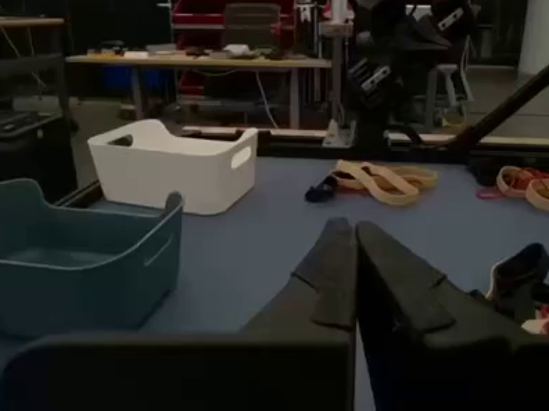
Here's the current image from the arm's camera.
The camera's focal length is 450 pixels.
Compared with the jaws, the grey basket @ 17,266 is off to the left.
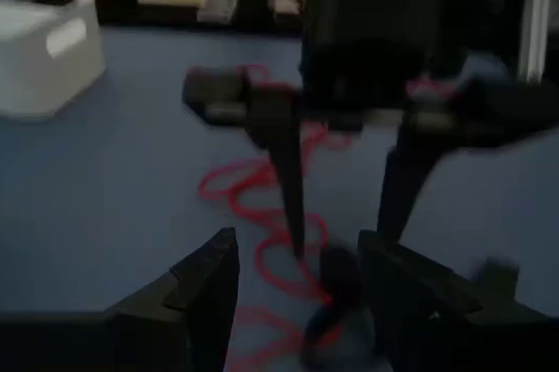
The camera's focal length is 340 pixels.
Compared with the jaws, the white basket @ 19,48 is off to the left.
